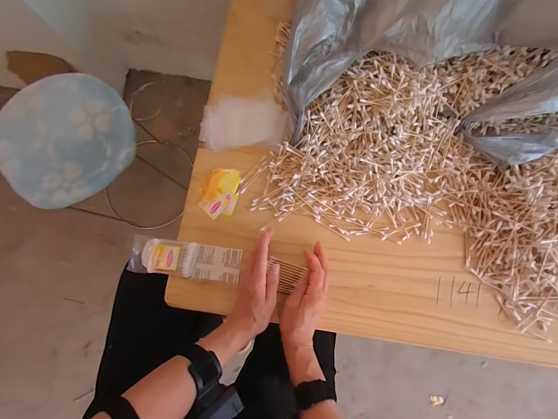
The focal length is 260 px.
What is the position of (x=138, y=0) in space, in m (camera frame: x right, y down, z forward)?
(-0.437, -0.649, 0.811)

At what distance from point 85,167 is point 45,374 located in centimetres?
82.6

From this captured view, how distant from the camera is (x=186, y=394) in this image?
30.2 centimetres

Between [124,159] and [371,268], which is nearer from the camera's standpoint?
[371,268]

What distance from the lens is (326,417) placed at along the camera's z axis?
0.978 feet

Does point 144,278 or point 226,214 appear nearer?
point 226,214

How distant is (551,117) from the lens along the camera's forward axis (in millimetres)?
471

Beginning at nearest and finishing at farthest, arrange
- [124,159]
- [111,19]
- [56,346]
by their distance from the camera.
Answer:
1. [124,159]
2. [111,19]
3. [56,346]

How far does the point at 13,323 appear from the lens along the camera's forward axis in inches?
36.03

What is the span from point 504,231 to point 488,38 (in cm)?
31.1

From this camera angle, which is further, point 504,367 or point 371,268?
point 504,367

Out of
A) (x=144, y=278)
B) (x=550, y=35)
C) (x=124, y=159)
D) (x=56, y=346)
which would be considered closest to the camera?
(x=550, y=35)

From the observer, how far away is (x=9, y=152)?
1.879 ft

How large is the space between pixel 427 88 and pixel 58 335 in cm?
130.0

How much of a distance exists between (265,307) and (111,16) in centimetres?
96.0

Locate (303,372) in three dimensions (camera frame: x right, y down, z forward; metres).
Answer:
(0.033, 0.216, 0.346)

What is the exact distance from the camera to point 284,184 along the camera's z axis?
468 millimetres

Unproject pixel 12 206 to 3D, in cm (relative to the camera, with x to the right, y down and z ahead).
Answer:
(-97.2, -1.2, 95.5)

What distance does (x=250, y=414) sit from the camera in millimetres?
321

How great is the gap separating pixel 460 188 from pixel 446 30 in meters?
0.253

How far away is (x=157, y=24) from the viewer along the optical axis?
884 millimetres

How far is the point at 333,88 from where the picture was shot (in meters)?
0.461

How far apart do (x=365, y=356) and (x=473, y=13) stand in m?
0.897
